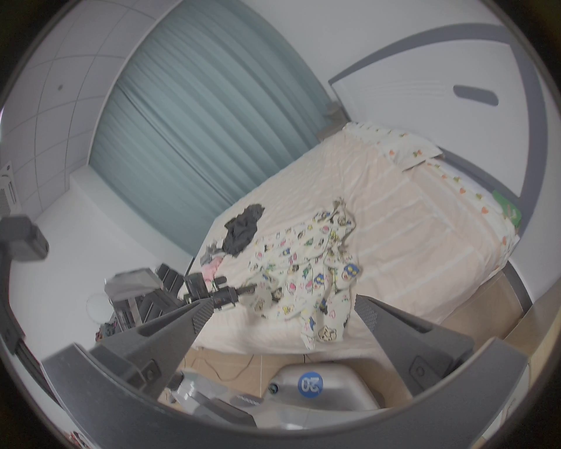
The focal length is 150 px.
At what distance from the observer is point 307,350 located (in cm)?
40.0

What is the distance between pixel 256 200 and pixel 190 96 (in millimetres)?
1421

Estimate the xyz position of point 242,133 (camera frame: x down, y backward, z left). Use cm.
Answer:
(-101.0, -151.0, 41.5)

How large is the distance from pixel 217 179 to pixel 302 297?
1847 millimetres

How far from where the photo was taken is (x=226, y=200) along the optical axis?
6.675ft

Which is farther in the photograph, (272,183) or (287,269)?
(272,183)

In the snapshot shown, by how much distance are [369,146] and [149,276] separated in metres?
0.914

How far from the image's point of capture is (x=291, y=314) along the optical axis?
0.403 meters

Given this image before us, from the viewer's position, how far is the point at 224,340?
52.2 cm

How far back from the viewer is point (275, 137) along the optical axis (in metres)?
1.555

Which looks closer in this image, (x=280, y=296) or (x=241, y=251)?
(x=280, y=296)

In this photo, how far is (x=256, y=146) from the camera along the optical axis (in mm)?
1608

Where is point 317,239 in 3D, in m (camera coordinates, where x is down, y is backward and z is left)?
(0.056, -0.555, -0.141)

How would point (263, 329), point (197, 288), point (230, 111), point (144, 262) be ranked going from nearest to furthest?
point (197, 288)
point (263, 329)
point (230, 111)
point (144, 262)

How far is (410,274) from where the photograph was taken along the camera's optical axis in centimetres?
28.1

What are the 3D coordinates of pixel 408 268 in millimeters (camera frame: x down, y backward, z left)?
(108, -291, -314)

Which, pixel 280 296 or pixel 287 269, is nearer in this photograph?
pixel 280 296

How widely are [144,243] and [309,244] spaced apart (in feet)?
9.364

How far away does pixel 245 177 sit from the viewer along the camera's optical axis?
6.041ft

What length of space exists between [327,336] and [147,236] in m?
3.052

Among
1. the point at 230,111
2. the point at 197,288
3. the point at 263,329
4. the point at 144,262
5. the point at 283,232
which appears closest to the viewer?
the point at 197,288

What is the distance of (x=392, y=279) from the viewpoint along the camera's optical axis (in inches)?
12.10

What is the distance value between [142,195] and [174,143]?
1.137 m
